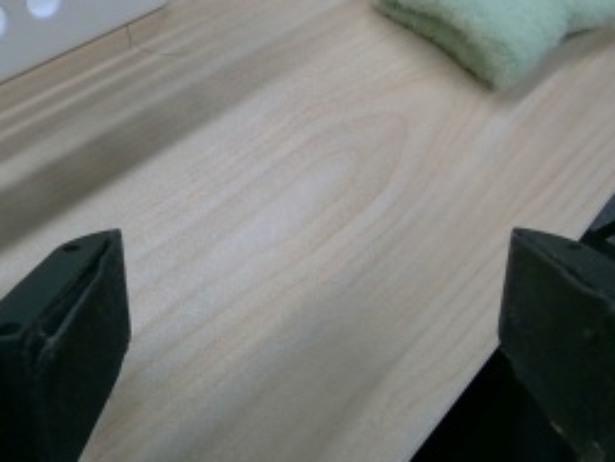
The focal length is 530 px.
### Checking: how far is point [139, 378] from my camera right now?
Roughly 10.8cm

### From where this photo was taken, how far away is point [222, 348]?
Roughly 11.6cm

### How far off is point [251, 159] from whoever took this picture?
Roughly 14.3cm

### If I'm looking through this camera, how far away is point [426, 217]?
Roughly 14.8cm

